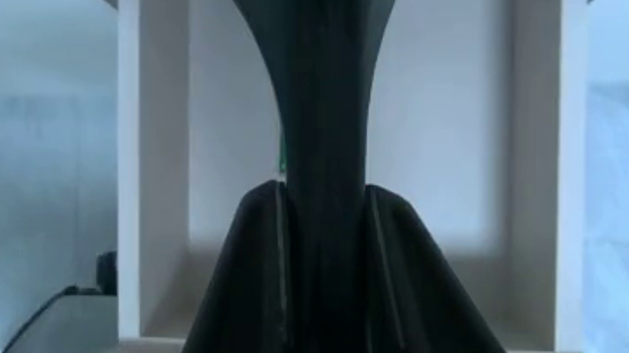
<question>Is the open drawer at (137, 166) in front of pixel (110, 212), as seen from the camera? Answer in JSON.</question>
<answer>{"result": true}</answer>
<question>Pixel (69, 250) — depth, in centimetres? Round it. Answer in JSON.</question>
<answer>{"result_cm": 102}</answer>
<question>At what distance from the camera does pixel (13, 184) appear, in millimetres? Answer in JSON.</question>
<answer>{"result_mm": 1021}</answer>
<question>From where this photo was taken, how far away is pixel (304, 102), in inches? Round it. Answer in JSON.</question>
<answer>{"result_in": 4}</answer>
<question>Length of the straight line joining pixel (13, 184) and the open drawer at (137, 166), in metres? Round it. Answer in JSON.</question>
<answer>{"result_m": 0.70}</answer>
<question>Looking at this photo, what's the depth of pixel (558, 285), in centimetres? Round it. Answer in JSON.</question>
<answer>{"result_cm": 44}</answer>
